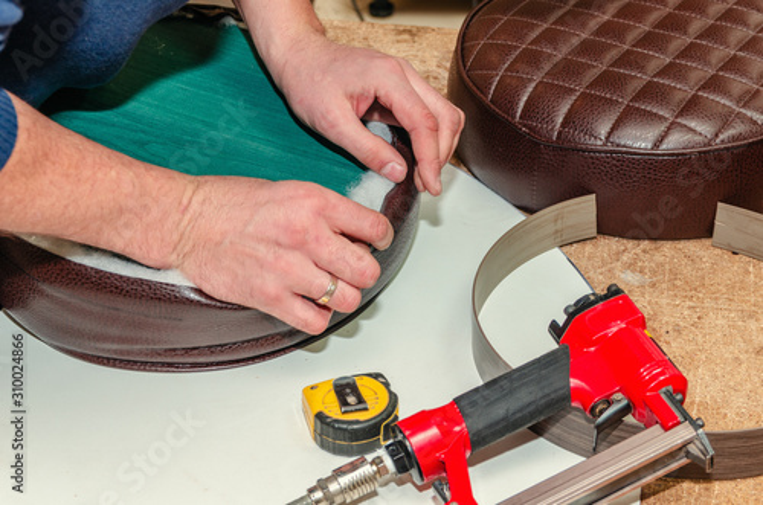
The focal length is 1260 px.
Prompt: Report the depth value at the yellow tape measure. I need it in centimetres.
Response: 95.0

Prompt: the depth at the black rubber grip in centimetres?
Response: 89.6

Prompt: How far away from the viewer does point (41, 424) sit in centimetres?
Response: 97.9

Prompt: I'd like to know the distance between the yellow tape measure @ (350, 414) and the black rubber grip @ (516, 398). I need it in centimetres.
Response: 13.3

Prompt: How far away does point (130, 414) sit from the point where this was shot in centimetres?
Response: 98.7

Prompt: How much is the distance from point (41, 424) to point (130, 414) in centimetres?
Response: 6.8

